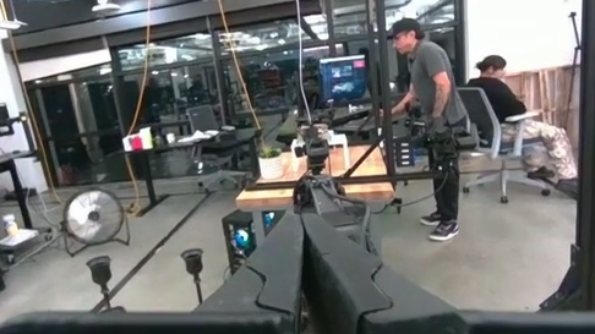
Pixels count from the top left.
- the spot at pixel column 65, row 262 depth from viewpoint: 11.2 feet
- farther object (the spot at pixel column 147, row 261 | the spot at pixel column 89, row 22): The spot at pixel column 89, row 22
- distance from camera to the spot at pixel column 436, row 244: 10.2 feet
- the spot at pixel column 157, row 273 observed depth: 10.0 feet
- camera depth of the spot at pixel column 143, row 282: 9.6 feet
